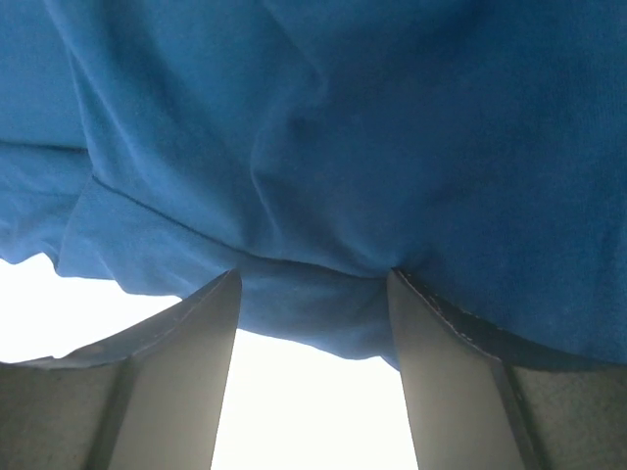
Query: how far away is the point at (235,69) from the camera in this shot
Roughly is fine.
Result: Approximately 14 centimeters.
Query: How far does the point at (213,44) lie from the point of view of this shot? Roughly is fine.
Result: 14 centimeters from the camera.
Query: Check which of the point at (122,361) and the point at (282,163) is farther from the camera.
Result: That would be the point at (282,163).
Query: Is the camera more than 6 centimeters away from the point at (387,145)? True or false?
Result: True
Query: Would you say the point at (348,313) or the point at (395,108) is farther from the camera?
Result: The more distant is the point at (348,313).
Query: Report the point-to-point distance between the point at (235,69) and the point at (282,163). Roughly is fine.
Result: Around 4 centimeters.
